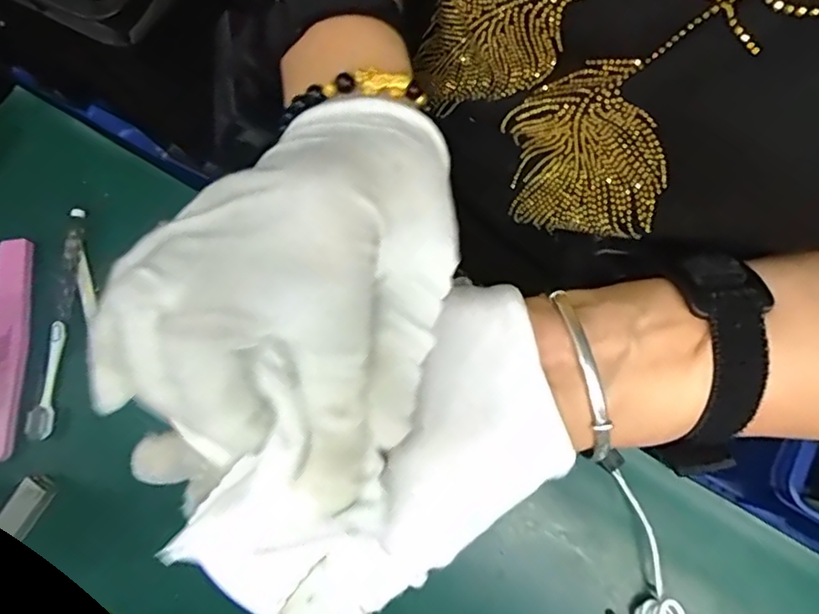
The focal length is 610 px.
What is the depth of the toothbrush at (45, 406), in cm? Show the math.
Edge pixels: (64, 322), (35, 441)
True size parallel to the image plane ~ 9.7 cm
Size in pixels = sqrt((64 - 35)**2 + (441 - 322)**2) = 122 px
Distance from the camera = focal length * true size / size in pixels = 610 * 9.7 / 122 = 48.5 cm
